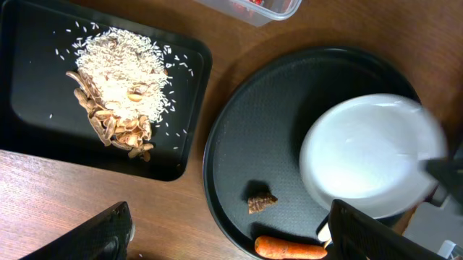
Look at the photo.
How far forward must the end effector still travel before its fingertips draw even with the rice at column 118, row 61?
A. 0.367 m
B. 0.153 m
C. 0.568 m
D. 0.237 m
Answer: D.
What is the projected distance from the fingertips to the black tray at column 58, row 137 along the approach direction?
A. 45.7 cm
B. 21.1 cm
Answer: B.
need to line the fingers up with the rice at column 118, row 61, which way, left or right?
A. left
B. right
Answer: A.
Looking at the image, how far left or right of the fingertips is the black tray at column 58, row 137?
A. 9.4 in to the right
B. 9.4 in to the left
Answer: B.
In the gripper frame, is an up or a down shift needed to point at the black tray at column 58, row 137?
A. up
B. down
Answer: B.
